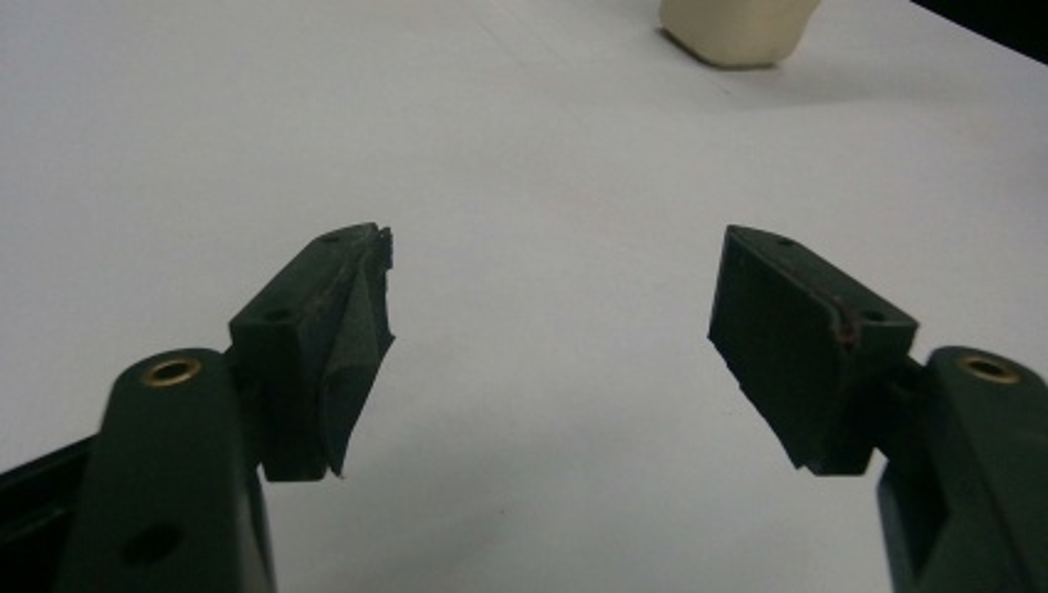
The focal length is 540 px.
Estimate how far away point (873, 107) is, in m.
0.356
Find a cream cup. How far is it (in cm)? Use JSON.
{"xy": [740, 33], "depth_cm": 33.3}
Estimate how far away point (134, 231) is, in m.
0.170
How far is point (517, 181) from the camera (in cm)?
22.6
